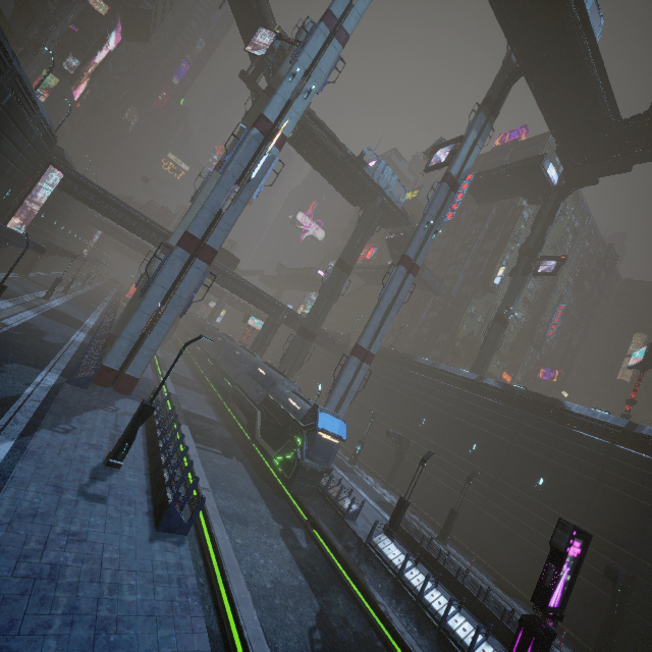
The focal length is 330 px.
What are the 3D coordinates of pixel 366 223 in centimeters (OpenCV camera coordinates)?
(476, -1212, 3859)

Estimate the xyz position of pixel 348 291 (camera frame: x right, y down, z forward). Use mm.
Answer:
(4786, -7125, 68062)

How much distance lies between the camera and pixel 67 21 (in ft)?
145

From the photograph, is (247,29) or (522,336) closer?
(247,29)

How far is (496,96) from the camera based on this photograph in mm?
31500

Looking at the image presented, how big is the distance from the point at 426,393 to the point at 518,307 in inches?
1332

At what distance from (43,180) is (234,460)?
98.5ft

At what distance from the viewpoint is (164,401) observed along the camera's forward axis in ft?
64.1

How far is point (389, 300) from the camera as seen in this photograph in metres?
28.4

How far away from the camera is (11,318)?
2184 centimetres

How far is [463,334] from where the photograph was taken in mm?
52125

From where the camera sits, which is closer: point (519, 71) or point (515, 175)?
point (519, 71)

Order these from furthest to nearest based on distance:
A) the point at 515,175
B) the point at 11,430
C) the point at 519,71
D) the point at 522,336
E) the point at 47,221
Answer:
1. the point at 522,336
2. the point at 515,175
3. the point at 47,221
4. the point at 519,71
5. the point at 11,430

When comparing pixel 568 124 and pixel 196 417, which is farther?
pixel 568 124

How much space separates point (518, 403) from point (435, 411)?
7.80 m

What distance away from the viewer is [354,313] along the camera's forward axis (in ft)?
248

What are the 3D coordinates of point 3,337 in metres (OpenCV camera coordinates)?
(-17.79, 0.65, 17.98)

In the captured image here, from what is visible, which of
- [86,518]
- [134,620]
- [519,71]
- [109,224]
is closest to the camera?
[134,620]

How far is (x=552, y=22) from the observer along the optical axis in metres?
27.2

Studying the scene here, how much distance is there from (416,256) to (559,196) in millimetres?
23848

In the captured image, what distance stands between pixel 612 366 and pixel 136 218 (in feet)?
311

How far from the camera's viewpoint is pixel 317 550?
1598 cm

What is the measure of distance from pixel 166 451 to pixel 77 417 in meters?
4.04
